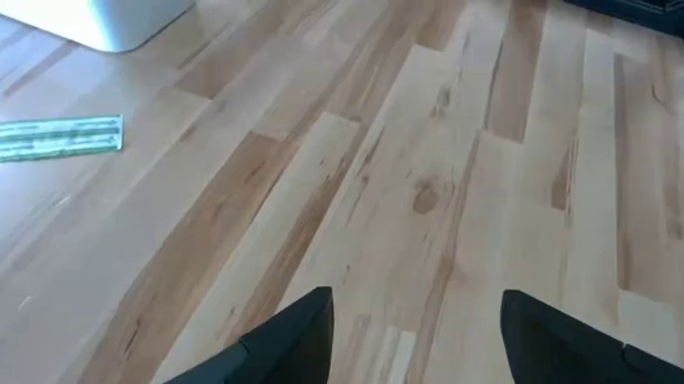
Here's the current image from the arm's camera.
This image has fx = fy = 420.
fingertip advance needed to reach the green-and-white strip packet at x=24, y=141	21.0 centimetres
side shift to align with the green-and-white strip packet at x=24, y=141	27.3 centimetres to the left
